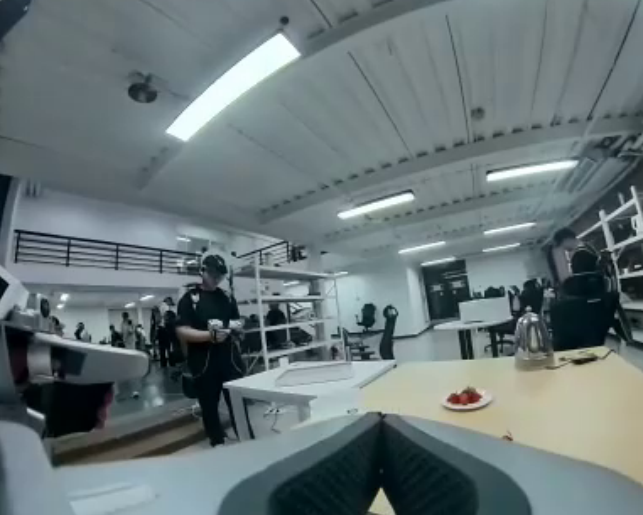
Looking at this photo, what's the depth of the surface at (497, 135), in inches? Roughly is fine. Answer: The surface at (497, 135) sits about 95 in away.
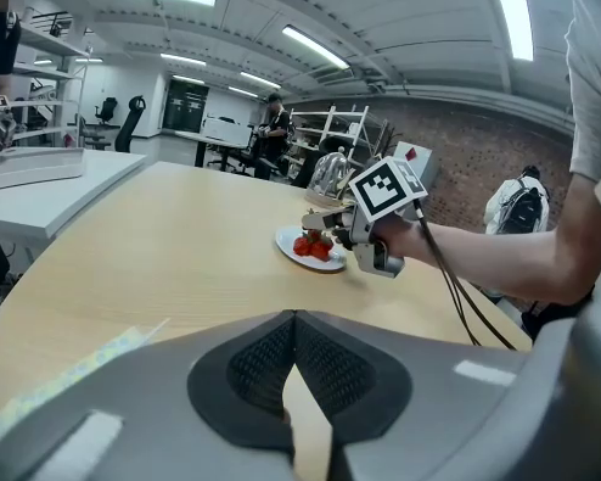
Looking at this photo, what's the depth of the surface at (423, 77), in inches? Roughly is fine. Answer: The surface at (423, 77) sits about 81 in away.
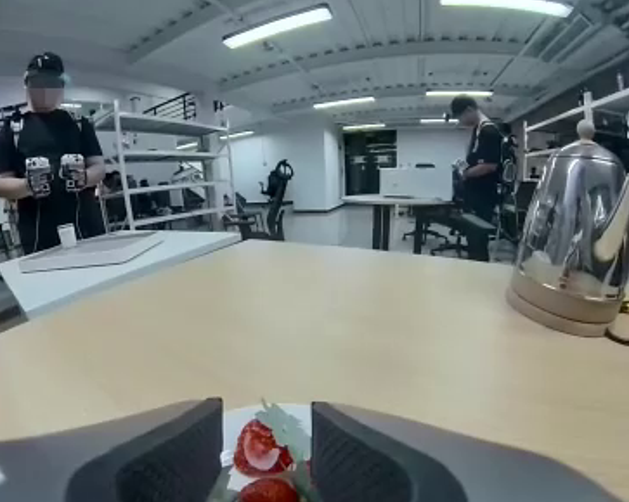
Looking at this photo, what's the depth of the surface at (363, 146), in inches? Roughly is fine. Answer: The surface at (363, 146) sits about 202 in away.
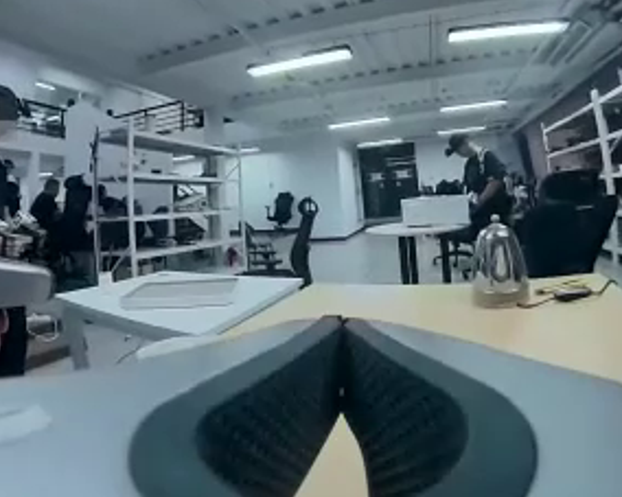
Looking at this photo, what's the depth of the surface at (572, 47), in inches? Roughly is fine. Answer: The surface at (572, 47) sits about 106 in away.
